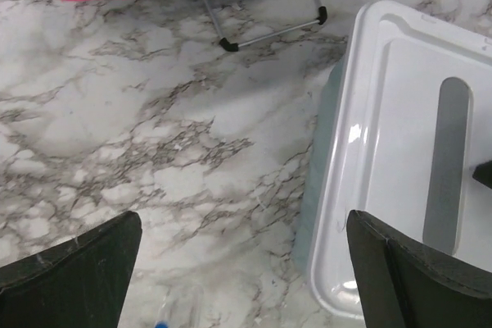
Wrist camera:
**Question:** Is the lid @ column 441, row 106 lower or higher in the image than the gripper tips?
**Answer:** In the image, the lid @ column 441, row 106 appears higher than the gripper tips.

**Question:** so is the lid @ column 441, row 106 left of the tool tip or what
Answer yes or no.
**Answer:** No.

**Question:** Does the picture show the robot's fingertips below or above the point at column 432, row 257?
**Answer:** In the picture, the robot's fingertips are above the point at column 432, row 257.

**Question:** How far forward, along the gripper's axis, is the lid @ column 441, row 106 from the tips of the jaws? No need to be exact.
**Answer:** 17 cm or so.

